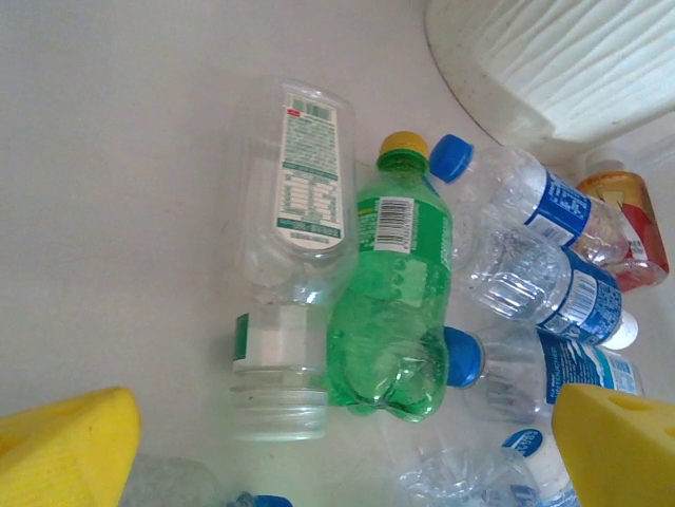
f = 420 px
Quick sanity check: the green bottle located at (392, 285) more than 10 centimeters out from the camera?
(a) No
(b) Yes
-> b
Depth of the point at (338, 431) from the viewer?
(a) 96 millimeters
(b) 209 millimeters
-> b
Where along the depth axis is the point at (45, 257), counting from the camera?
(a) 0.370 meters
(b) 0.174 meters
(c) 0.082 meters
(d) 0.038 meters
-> b
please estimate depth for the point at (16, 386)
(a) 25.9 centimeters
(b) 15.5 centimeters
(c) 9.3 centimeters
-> b
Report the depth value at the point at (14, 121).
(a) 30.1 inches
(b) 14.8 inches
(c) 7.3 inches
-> c
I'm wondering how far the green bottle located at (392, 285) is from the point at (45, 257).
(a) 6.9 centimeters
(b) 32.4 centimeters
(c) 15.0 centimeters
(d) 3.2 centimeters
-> c
